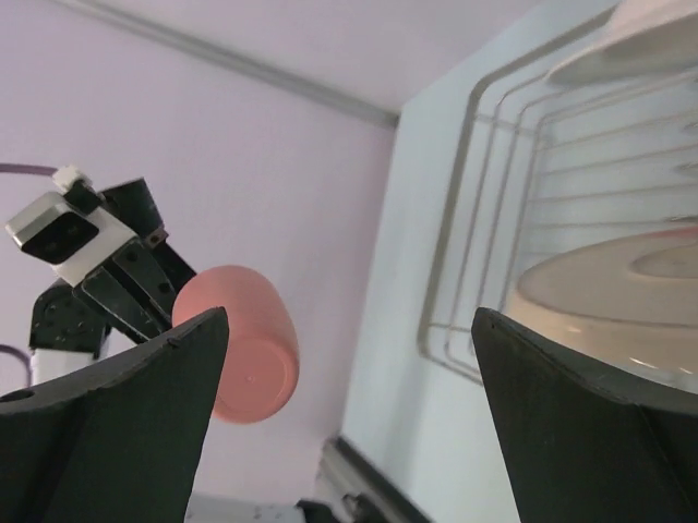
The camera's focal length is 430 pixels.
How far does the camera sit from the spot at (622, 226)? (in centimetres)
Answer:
39.0 centimetres.
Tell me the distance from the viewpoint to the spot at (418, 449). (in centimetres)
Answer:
60.7 centimetres.
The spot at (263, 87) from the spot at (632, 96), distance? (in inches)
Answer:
26.8 inches.
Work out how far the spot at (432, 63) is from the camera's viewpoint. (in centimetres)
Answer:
74.1 centimetres.
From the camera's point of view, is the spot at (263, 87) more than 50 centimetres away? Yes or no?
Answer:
Yes.
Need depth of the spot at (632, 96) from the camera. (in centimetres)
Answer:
40.5 centimetres.
